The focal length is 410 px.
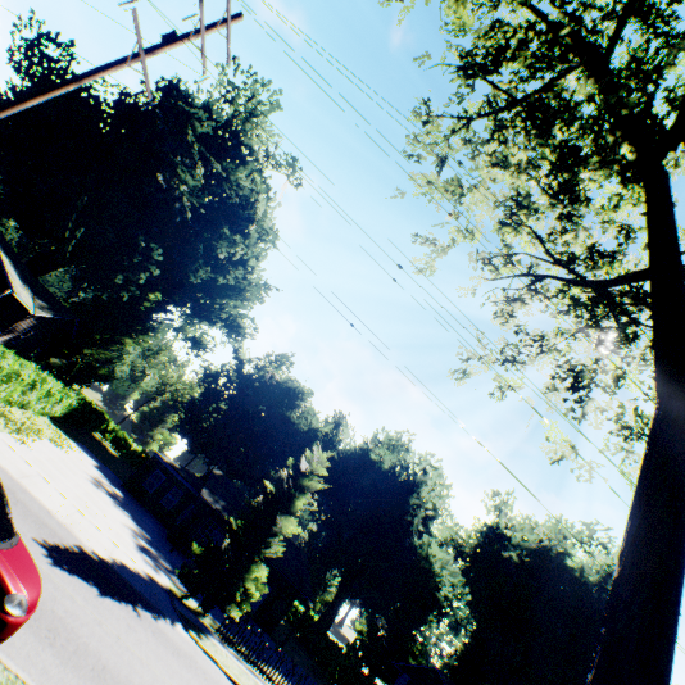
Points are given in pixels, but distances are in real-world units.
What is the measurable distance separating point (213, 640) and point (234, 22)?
2151cm

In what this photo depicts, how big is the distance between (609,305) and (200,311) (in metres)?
46.5

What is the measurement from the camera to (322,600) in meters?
69.4

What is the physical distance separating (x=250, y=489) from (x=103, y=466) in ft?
99.4

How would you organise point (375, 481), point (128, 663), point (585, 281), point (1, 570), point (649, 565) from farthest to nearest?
point (375, 481), point (128, 663), point (585, 281), point (1, 570), point (649, 565)

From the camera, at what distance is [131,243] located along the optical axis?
37403 mm

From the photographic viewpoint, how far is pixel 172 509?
34.2 metres

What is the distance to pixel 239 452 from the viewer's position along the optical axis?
57.3 meters

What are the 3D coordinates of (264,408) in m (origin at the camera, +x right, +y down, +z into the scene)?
(-11.16, 9.30, 59.36)

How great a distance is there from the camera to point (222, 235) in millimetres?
39671

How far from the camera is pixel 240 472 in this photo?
58.3 m

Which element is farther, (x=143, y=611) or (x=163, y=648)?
(x=143, y=611)

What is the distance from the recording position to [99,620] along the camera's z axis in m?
10.8

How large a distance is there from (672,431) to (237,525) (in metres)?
18.8

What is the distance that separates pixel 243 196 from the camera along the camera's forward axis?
136ft

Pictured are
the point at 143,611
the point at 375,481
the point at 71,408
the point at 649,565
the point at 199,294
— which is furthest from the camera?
the point at 199,294

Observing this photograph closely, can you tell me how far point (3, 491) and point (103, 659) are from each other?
468cm

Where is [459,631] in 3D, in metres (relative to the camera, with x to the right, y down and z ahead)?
(21.73, 53.38, 78.46)

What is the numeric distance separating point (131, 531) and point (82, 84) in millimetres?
21684

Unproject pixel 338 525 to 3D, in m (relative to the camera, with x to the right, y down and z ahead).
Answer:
(-0.47, 17.99, 41.51)

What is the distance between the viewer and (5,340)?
31382 millimetres

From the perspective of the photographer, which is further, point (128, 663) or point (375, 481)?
point (375, 481)

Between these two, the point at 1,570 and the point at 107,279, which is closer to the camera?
the point at 1,570
